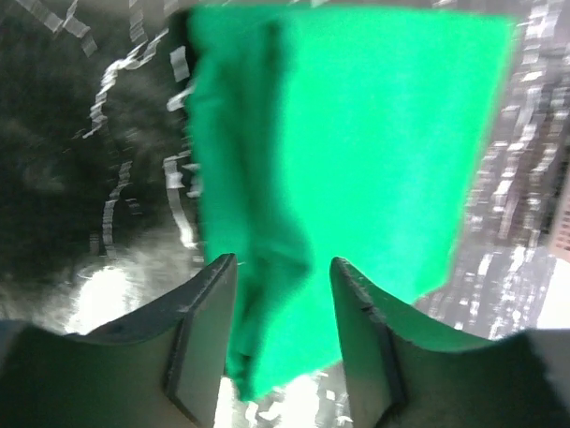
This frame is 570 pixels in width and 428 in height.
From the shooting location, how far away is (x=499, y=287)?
0.501m

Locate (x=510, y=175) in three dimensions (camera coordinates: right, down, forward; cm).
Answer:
(26.4, -4.5, 42.1)

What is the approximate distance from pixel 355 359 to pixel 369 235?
12.6cm

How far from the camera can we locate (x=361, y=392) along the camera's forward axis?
0.085 meters

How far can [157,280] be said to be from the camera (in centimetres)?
16.5

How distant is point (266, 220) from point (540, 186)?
505mm

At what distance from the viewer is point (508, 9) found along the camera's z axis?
1.035 feet

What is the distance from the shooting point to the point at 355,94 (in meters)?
0.166

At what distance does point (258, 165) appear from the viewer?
0.497 feet

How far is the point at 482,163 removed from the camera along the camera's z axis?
0.360 metres

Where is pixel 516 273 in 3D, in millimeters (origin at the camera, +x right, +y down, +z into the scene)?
(346, 90, 538)

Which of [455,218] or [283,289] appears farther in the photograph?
[455,218]

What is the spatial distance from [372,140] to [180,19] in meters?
0.104

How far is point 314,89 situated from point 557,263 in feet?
2.574

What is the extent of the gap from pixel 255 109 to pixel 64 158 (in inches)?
2.80

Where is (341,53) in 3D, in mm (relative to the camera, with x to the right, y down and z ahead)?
(23, -66, 149)

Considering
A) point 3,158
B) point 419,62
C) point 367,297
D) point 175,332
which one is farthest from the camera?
point 419,62

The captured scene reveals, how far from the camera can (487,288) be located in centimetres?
46.9

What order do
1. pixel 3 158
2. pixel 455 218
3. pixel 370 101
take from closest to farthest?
pixel 3 158, pixel 370 101, pixel 455 218

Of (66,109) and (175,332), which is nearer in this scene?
(175,332)

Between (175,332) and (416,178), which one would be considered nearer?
(175,332)

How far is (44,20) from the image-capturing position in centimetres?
11.7

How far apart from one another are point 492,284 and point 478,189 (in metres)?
0.178
